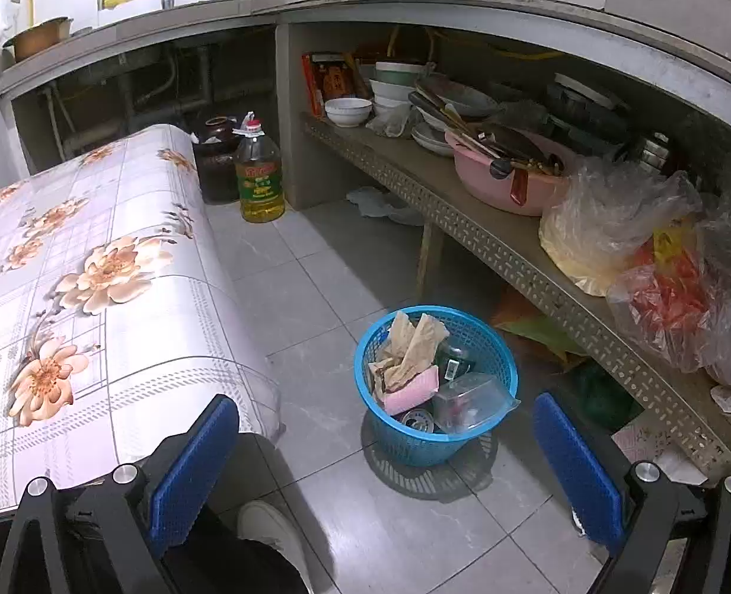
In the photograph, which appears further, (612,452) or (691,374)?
(691,374)

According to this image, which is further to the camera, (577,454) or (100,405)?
(100,405)

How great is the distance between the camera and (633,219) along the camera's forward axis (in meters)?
0.376

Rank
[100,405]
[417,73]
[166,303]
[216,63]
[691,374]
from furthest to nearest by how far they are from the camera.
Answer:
[216,63], [417,73], [691,374], [166,303], [100,405]

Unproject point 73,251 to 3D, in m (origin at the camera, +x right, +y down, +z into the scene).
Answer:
(-0.327, -0.051, 0.308)

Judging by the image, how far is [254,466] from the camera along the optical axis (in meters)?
0.625

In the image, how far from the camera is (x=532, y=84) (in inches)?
29.35

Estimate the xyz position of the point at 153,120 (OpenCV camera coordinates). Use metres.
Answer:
(-0.897, -0.734, 1.209)

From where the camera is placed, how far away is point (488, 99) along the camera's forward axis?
0.722 metres

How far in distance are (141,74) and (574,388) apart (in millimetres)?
1778

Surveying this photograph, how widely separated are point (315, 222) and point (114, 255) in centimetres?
94.5

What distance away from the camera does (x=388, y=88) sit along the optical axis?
32.65 inches

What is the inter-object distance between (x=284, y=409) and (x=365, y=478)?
8.62 inches

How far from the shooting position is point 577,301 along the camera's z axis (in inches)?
16.88

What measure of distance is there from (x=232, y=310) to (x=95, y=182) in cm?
40.0

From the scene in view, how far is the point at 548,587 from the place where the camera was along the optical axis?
1.416ft

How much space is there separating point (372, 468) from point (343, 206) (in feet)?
3.061

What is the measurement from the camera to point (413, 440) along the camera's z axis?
488 millimetres

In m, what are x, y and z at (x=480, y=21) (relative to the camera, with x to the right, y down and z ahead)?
(0.138, -0.345, 0.342)

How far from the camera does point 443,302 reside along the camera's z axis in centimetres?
94.7

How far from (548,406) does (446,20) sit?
1.664 ft

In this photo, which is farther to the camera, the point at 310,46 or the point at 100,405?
the point at 310,46

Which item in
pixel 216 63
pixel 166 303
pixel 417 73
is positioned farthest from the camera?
pixel 216 63
